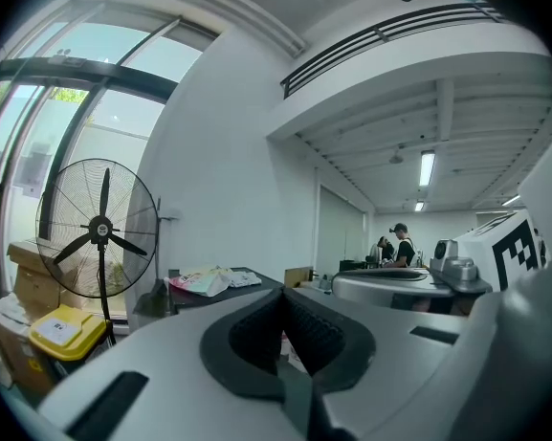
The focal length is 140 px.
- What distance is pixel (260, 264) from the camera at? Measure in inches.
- 61.8 in.
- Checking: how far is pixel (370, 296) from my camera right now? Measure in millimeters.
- 97 mm.
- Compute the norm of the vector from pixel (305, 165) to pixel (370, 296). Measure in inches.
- 92.8 in.
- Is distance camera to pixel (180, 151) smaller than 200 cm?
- Yes.
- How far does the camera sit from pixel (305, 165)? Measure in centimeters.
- 221.4 cm.
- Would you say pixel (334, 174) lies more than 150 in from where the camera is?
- No.
